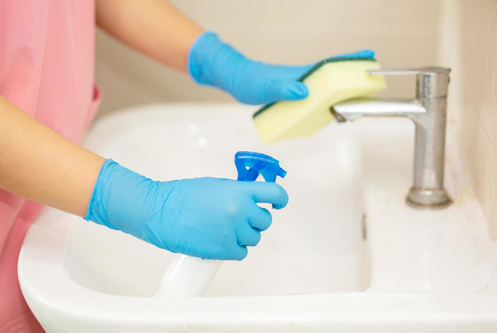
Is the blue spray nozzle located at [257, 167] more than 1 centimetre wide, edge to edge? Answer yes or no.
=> Yes.
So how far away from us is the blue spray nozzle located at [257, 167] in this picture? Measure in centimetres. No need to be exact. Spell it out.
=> Eighty-two centimetres.
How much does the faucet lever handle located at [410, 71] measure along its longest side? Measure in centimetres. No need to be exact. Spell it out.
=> Nine centimetres.
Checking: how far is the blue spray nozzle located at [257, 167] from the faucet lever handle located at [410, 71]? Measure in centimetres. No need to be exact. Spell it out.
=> Twenty-two centimetres.
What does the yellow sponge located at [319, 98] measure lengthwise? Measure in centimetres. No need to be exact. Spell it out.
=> Sixteen centimetres.
